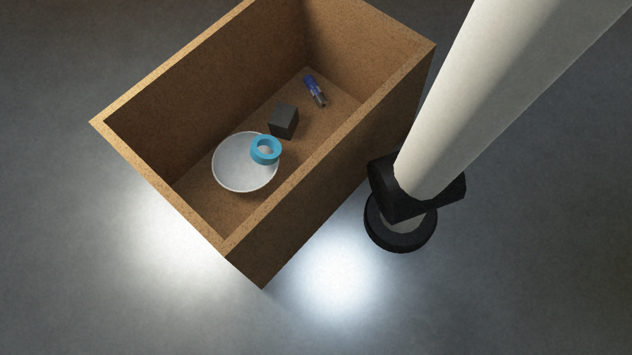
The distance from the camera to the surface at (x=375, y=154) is 640 mm.
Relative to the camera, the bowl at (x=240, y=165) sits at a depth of 709 mm.
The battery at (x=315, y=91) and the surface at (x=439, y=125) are 460 mm apart.
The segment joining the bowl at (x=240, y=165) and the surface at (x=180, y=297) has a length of 240 mm.
